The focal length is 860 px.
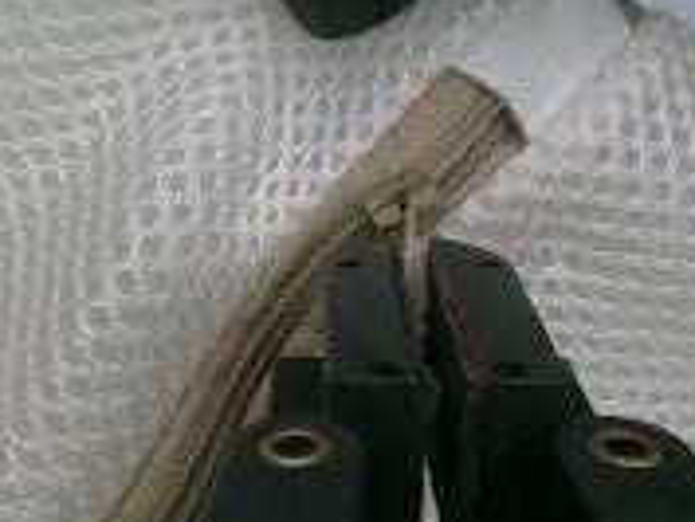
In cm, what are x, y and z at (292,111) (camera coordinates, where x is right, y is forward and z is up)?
(-0.9, 14.3, 2.5)

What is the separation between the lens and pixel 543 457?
7.5 cm

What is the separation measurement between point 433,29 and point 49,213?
0.072m

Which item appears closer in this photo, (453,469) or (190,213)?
(453,469)

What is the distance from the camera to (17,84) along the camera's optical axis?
0.476 feet

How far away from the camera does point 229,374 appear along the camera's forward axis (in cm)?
11.9

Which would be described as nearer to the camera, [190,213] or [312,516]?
[312,516]

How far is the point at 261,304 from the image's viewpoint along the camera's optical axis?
0.414 ft

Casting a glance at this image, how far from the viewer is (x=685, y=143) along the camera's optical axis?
14.2 centimetres

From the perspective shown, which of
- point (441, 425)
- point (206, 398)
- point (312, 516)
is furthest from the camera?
point (206, 398)

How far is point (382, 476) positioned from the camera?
78 mm

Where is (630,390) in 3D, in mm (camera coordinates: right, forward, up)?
(47, 142, -21)

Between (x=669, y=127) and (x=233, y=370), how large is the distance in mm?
82

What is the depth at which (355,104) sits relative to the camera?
14.3 centimetres

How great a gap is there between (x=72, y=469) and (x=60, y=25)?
74mm

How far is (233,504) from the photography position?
0.063 meters

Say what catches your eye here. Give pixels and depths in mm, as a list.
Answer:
- tan zipper (280,335): 122 mm
- small metal slider (402,206): 132 mm

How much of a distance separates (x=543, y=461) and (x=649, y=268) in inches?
2.88
